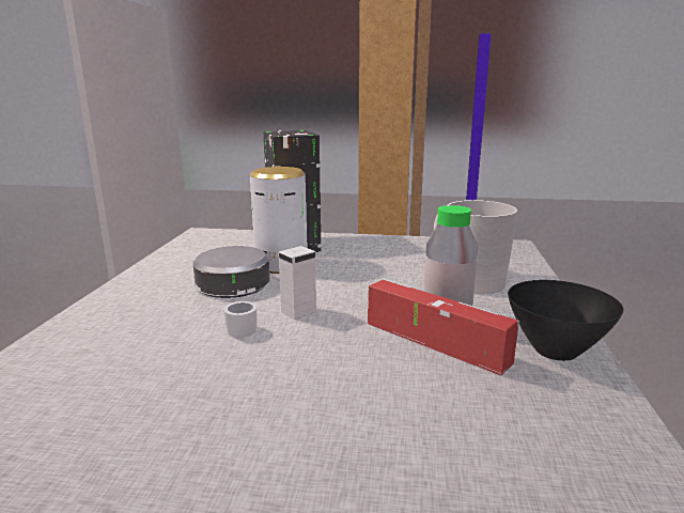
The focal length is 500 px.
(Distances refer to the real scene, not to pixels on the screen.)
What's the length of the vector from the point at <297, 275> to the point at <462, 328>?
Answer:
~16.4 cm
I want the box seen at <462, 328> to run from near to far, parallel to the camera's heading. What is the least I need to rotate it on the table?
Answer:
~48°
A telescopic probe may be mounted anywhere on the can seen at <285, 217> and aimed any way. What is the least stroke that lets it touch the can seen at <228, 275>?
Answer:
~0.5 cm
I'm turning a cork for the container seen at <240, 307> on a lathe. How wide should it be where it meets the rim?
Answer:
~2.4 cm
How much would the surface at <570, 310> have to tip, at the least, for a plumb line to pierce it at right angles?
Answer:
~60°
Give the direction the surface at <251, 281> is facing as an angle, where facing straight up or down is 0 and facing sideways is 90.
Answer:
~90°
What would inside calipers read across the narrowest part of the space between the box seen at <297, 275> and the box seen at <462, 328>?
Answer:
~5.8 cm
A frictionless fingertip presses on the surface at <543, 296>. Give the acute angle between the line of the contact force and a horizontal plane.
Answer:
~26°
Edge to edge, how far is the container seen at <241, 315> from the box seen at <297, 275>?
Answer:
~3.6 cm
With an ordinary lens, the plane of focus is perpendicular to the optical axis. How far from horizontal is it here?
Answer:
~71°
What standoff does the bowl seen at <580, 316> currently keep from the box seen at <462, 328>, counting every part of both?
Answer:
~0.7 cm
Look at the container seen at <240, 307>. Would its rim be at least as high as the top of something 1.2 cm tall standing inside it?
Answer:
Yep
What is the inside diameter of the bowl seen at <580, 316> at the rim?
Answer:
~8.7 cm
